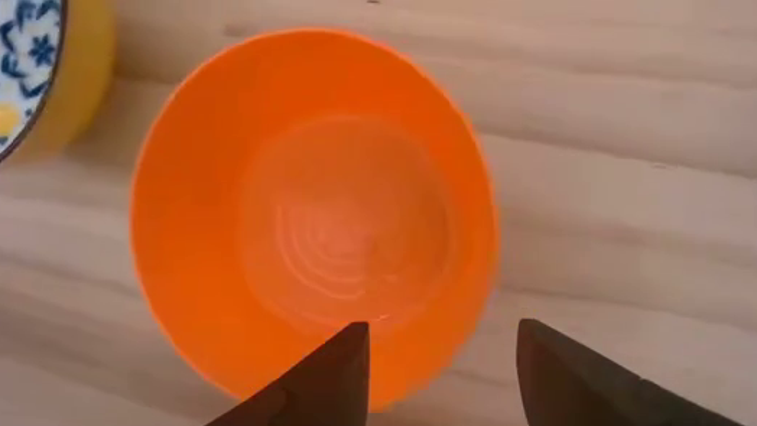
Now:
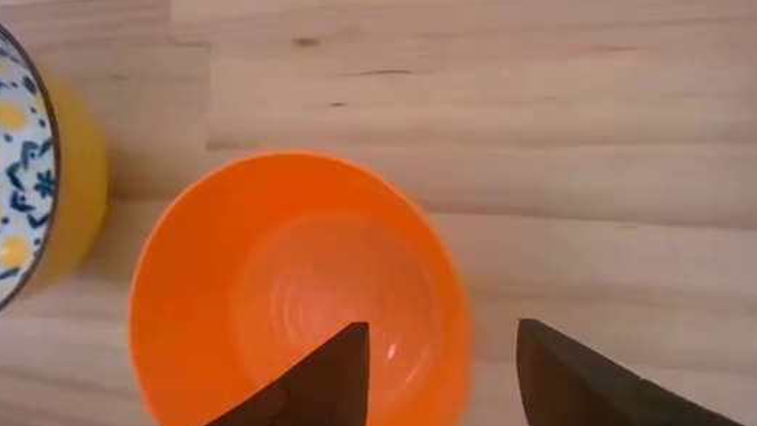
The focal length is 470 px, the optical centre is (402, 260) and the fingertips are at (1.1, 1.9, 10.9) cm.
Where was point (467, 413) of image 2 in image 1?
[472, 343]
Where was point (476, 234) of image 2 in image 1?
[505, 161]
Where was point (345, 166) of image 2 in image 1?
[380, 51]
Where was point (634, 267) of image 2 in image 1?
[657, 211]
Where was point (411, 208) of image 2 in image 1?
[453, 111]
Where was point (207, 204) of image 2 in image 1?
[224, 81]
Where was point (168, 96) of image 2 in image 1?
out of view
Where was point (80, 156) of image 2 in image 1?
[87, 13]
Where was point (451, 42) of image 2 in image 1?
out of view
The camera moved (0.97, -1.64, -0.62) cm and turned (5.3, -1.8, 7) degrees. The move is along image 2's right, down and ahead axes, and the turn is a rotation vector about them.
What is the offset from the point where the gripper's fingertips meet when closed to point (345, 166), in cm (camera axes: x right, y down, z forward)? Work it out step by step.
In image 1: (380, 51)
Lens distortion: small
With the camera's turn undone = (380, 51) rotated by (-5.3, 1.8, -7) degrees = (373, 105)
Parallax in y = 105 − 166 = -61 px
Pixels from centre = 105 − 260 = -155 px
Depth = (focal length × move down − pixels from centre × move ahead) ÷ parallax = (470 × (-1.64) − (-155) × (-0.62)) ÷ (-61) = (-770.8 − 96.1) ÷ (-61) = -866.9 ÷ (-61) = 14.2 cm
Right of the camera = (x − centre x) × depth ÷ focal length = (345 − 402) × 14.2 ÷ 470 = -1.7 cm
Down from the camera = (y − centre y) × depth ÷ focal length = (166 − 260) × 14.2 ÷ 470 = -2.8 cm
Offset = (right, down, depth) − fingertips = (-1.7, -2.8, 14.2) − (1.1, 1.9, 10.9) = (-2.8, -4.7, 3.3) cm
If I closed now, would that point be between the fingertips? no
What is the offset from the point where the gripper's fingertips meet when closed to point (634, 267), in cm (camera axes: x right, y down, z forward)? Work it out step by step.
In image 1: (657, 211)
Lens distortion: small
With the camera's turn undone = (657, 211) rotated by (-5.3, 1.8, -7) degrees = (669, 222)
Parallax in y = 222 − 267 = -45 px
Pixels from centre = 222 − 260 = -38 px
Depth = (focal length × move down − pixels from centre × move ahead) ÷ parallax = (470 × (-1.64) − (-38) × (-0.62)) ÷ (-45) = (-770.8 − 23.56) ÷ (-45) = -794.36 ÷ (-45) = 17.7 cm
Right of the camera = (x − centre x) × depth ÷ focal length = (634 − 402) × 17.7 ÷ 470 = 8.7 cm
Down from the camera = (y − centre y) × depth ÷ focal length = (267 − 260) × 17.7 ÷ 470 = 0.3 cm
Offset = (right, down, depth) − fingertips = (8.7, 0.3, 17.7) − (1.1, 1.9, 10.9) = (7.6, -1.6, 6.8) cm
If I closed now, would that point be between the fingertips? no
